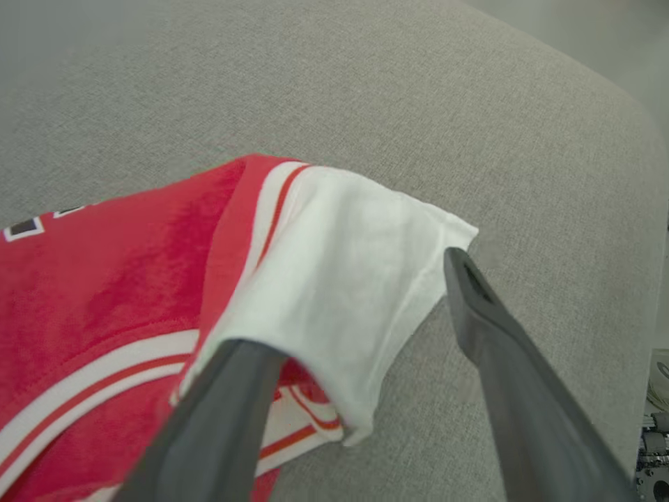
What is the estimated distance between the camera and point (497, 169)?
0.232 m

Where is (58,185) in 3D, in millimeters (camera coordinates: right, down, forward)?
(-153, -36, 197)

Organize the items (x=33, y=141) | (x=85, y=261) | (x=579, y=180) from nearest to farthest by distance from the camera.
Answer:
(x=85, y=261)
(x=33, y=141)
(x=579, y=180)

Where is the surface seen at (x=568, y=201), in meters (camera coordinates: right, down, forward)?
(0.172, -0.036, 0.230)

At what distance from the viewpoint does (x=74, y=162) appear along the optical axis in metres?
0.206

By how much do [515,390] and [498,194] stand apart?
189mm

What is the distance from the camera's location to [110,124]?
22.2 centimetres

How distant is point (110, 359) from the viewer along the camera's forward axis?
0.142 meters

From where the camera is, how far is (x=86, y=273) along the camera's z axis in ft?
0.493

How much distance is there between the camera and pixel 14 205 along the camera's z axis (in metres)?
0.190

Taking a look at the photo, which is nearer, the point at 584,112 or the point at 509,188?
the point at 509,188

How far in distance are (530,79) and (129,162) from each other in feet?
1.090

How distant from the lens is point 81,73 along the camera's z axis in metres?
0.249

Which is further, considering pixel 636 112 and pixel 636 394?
pixel 636 112

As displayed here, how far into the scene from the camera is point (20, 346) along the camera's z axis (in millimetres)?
141

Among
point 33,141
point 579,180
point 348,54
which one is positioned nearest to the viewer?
point 33,141

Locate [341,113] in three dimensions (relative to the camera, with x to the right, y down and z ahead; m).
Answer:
(0.005, -0.098, 0.240)

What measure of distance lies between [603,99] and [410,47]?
19.7 centimetres

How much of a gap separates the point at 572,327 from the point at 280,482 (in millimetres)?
177

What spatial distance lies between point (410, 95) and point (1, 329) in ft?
0.889

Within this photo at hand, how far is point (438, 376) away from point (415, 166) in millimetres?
133

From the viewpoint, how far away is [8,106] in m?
0.230

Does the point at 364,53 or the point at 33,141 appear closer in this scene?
the point at 33,141
